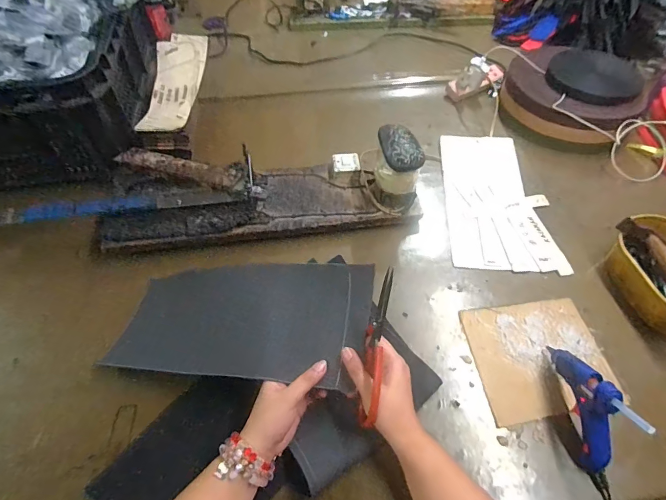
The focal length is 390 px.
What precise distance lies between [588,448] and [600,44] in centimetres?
96.4

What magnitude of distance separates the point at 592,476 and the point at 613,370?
0.489 ft

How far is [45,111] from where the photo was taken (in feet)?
2.083

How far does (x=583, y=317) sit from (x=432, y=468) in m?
0.327

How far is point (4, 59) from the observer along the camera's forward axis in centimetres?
56.9

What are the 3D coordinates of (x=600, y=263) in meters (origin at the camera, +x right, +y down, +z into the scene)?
(0.428, 0.022, 0.600)

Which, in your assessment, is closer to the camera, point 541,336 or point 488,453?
point 488,453

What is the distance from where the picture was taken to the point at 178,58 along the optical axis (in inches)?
33.09

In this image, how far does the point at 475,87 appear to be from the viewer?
85.8 cm

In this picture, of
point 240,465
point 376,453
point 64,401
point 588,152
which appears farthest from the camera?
point 588,152

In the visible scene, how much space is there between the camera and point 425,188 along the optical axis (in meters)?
0.713

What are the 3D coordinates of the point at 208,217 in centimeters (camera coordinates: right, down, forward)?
(-19.3, -4.9, 62.1)

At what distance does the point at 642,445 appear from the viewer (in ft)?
1.437

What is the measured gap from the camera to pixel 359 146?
81.8 cm

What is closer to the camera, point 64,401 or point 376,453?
point 376,453

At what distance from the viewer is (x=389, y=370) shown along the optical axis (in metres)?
0.418

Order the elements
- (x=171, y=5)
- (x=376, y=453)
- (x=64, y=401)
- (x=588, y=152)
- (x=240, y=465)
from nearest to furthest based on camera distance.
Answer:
(x=240, y=465), (x=376, y=453), (x=64, y=401), (x=588, y=152), (x=171, y=5)

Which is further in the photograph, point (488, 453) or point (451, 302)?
point (451, 302)

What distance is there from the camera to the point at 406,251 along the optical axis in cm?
63.2

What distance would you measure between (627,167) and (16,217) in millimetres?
1087

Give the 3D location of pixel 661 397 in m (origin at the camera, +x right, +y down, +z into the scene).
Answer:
(0.444, 0.200, 0.491)

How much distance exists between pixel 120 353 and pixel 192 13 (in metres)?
1.012

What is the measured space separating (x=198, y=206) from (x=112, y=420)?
1.050 feet
